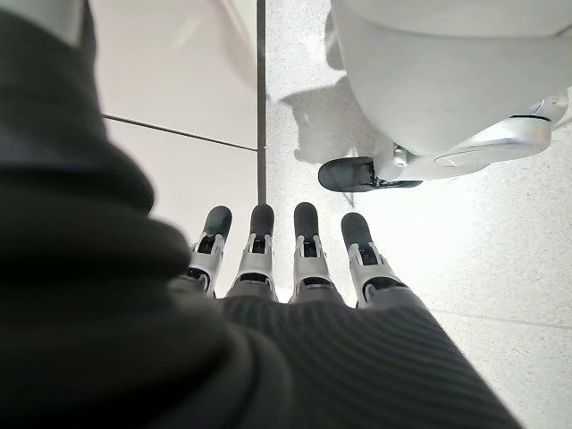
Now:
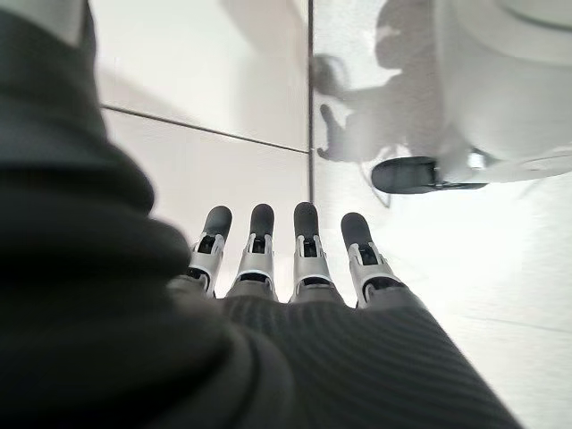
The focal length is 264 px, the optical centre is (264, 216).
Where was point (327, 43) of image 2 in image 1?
[279, 45]
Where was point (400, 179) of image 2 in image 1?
[345, 178]
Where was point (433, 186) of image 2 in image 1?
[373, 184]
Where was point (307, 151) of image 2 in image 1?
[257, 149]
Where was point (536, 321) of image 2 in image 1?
[465, 309]
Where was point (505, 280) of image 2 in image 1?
[437, 271]
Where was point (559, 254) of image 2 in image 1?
[483, 247]
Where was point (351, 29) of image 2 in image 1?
[302, 31]
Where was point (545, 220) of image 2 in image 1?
[471, 216]
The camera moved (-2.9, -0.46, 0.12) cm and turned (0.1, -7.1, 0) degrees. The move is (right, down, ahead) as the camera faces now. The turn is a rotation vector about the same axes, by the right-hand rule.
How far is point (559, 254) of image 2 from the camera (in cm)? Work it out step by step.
Same point in image 1: (483, 247)
Lens distortion: too large to triangulate
Estimated depth: about 39.7 cm
